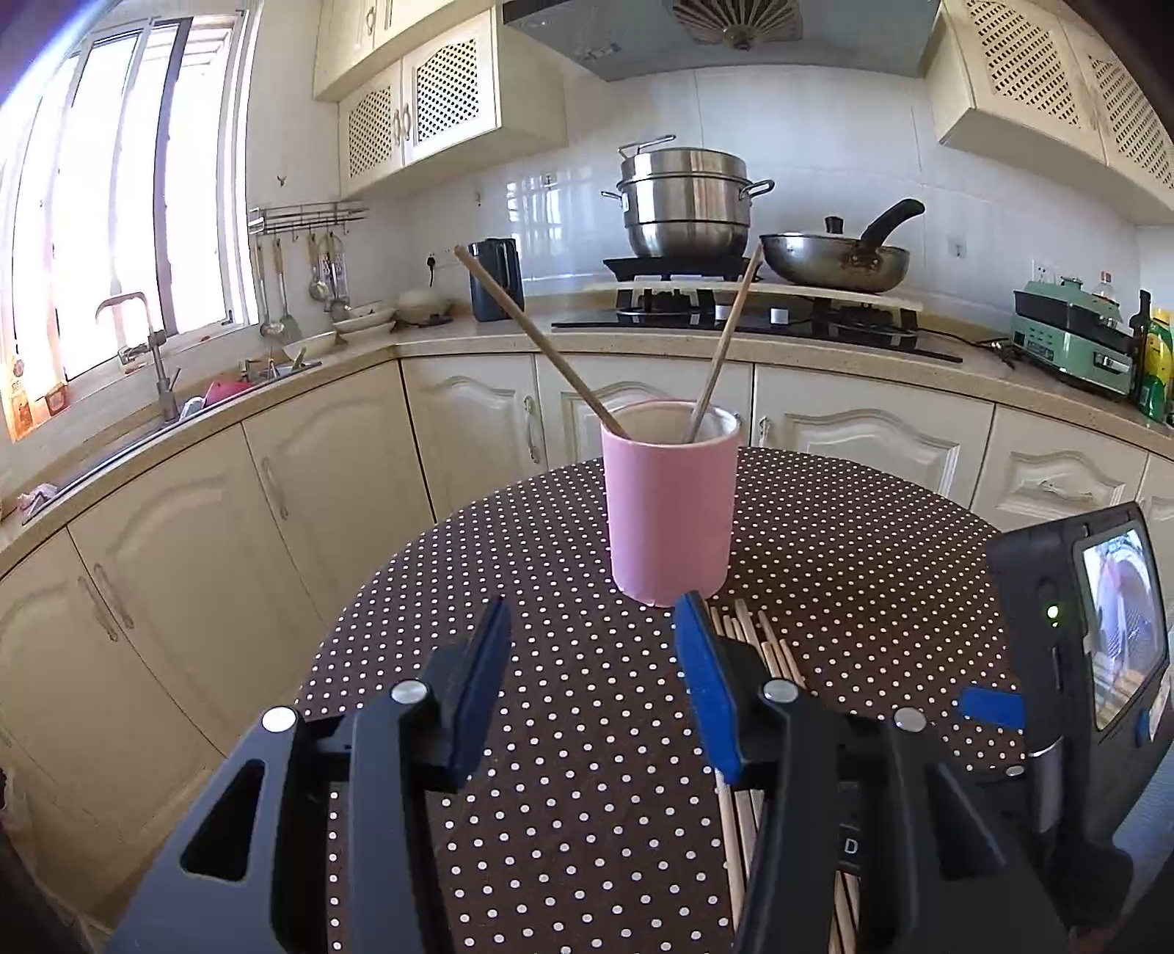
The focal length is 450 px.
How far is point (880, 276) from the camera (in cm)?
62.0
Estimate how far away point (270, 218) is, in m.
0.977
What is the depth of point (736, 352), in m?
0.644
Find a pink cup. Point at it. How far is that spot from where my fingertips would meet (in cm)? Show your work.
Where the fingertips would meet: at (590, 609), depth ≈ 13.1 cm
Pink cup: at (669, 506), depth ≈ 24.5 cm
Ahead = object depth − fingertip depth = 24.5 − 13.1 = 11.4 cm
Right of the fingertips ≈ 4.3 cm
Down from the fingertips ≈ -2.6 cm
Distance = √(ahead² + right² + down²) = √(11.4² + 4.3² + (-2.6)²) = 12.5 cm
